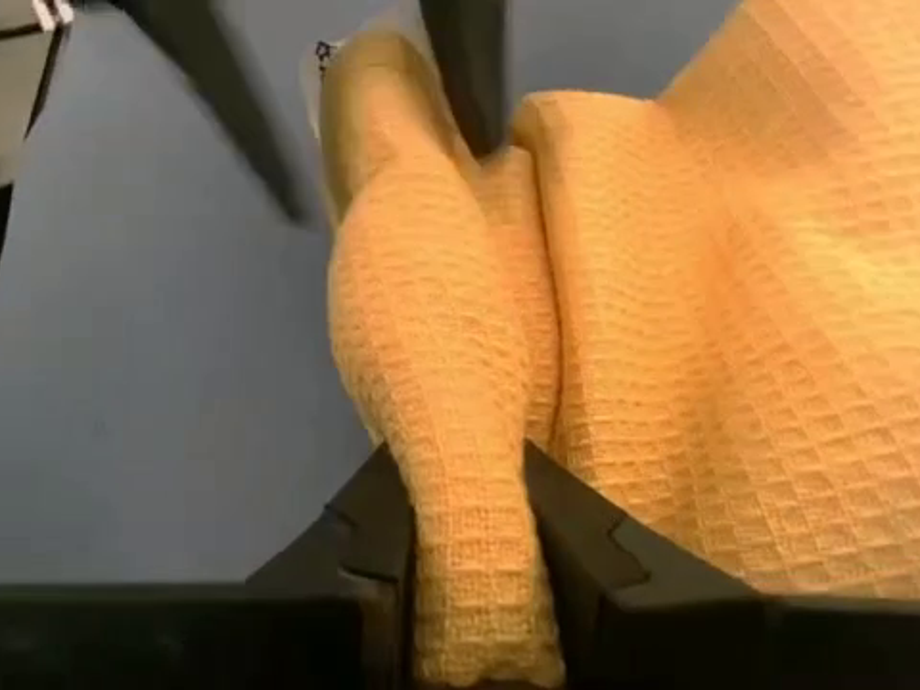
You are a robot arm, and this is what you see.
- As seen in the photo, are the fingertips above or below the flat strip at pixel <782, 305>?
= below
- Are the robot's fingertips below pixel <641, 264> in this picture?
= yes
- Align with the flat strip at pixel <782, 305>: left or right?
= right
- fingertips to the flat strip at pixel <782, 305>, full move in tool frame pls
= right 0.056 m / up 0.025 m / forward 0.007 m
